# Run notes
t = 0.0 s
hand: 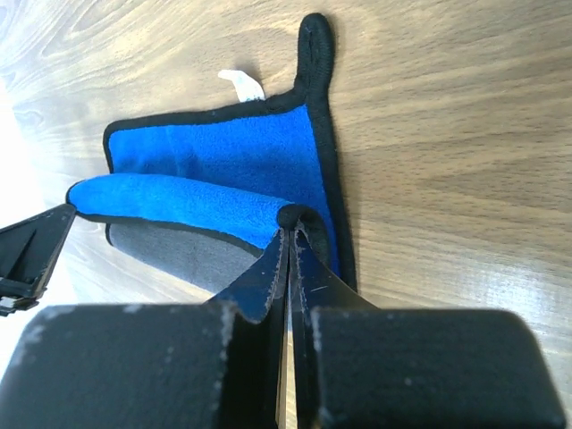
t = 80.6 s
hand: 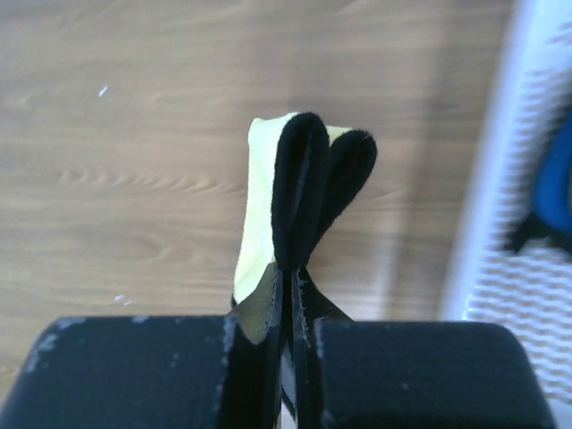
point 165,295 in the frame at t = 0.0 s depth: 15.0 inches
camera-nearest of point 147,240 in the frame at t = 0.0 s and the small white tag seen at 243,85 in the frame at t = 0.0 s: the small white tag seen at 243,85 in the frame at t = 0.0 s
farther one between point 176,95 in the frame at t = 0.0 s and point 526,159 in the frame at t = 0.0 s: point 176,95 in the frame at t = 0.0 s
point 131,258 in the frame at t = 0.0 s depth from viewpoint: 16.8 inches
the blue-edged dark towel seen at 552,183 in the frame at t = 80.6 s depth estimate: 10.2 inches
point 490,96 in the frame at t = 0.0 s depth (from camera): 5.4 inches
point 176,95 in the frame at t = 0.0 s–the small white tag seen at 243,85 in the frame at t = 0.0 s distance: 3.7 inches
